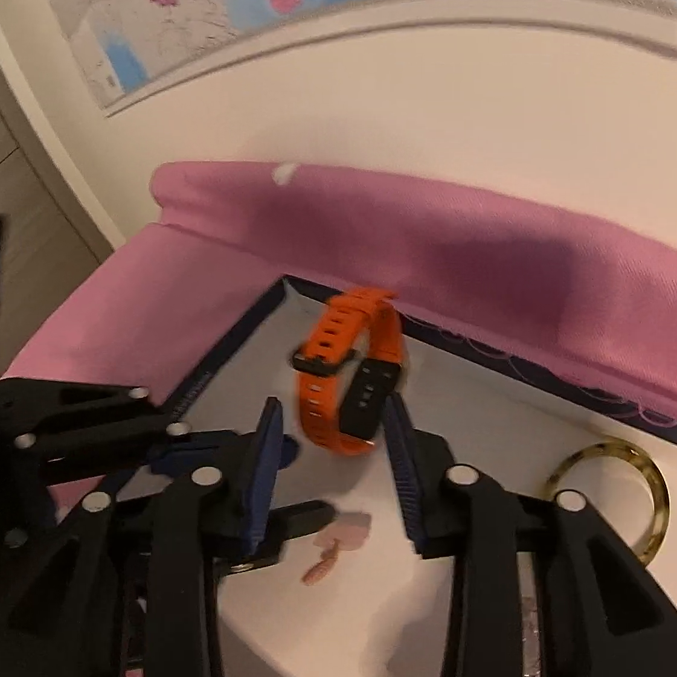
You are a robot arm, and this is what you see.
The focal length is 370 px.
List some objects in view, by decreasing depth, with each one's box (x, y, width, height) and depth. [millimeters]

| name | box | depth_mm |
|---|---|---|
| orange smartwatch | [291, 288, 112, 167] | 157 |
| dark blue object | [149, 431, 151, 47] | 123 |

